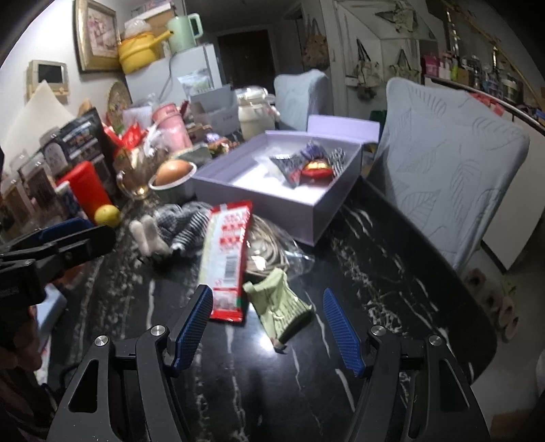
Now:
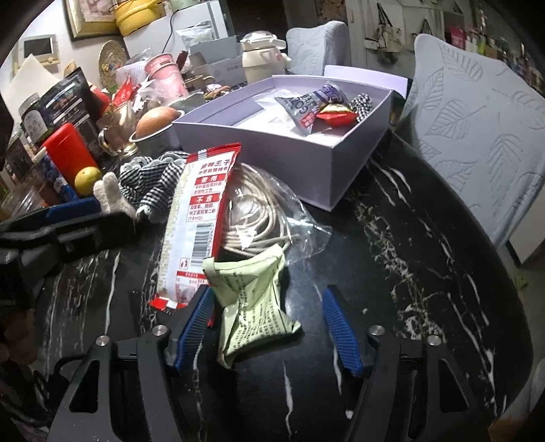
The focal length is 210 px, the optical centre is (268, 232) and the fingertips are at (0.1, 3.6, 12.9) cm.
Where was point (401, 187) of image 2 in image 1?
[365, 224]
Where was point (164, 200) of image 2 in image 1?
[192, 239]
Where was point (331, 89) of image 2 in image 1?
[314, 148]
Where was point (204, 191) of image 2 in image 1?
[229, 235]
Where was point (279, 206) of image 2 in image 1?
[279, 243]
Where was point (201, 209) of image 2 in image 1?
[228, 246]
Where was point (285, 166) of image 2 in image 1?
[280, 215]
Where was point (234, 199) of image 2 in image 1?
[249, 240]
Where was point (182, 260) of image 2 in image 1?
[216, 280]
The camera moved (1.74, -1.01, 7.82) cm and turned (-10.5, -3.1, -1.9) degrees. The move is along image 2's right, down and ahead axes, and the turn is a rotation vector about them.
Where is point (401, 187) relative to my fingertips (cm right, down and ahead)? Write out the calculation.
Same point in image 1: (365, 224)
Lens distortion: too large to triangulate
Depth ≈ 17.0 cm
Right of the camera ≈ 12.8 cm
Down from the camera ≈ -4.3 cm
From the fingertips = (right, down, depth) - fingertips = (12.8, -4.3, 17.0) - (0.1, 3.6, 12.9) = (12.7, -7.9, 4.1) cm
Between the fingers? no
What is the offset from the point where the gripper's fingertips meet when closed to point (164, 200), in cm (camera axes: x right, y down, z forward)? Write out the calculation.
Same point in image 1: (192, 239)
Lens distortion: too large to triangulate
Depth ≈ 18.1 cm
Right of the camera ≈ -9.9 cm
Down from the camera ≈ -3.0 cm
From the fingertips = (right, down, depth) - fingertips = (-9.9, -3.0, 18.1) - (0.1, 3.6, 12.9) = (-10.0, -6.6, 5.2) cm
Between the fingers? no
